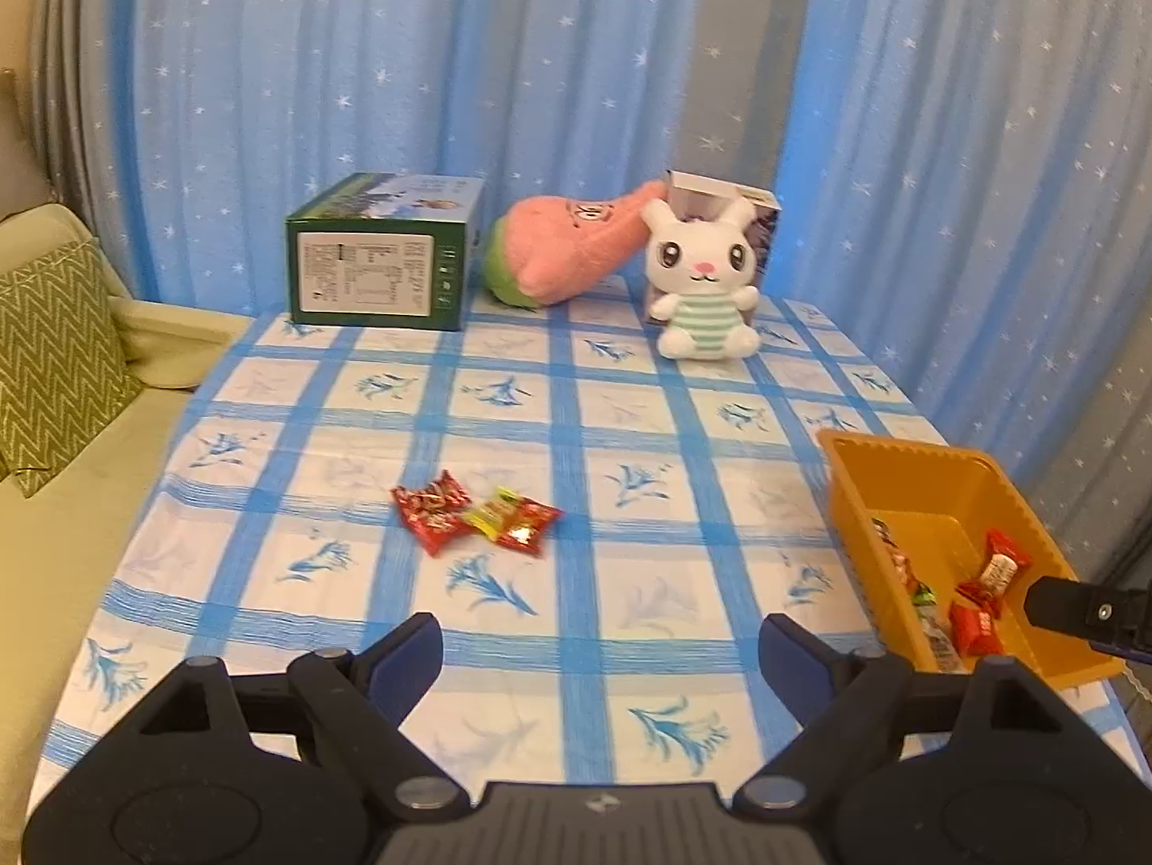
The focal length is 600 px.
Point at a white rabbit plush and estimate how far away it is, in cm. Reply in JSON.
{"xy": [703, 263], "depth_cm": 61.4}
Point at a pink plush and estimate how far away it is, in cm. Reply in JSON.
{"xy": [562, 245], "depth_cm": 66.1}
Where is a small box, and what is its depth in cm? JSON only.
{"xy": [380, 249], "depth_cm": 57.4}
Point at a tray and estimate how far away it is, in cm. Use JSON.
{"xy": [938, 497], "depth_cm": 51.9}
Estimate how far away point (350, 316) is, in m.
0.616
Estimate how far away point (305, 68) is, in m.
0.768
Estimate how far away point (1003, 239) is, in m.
0.751
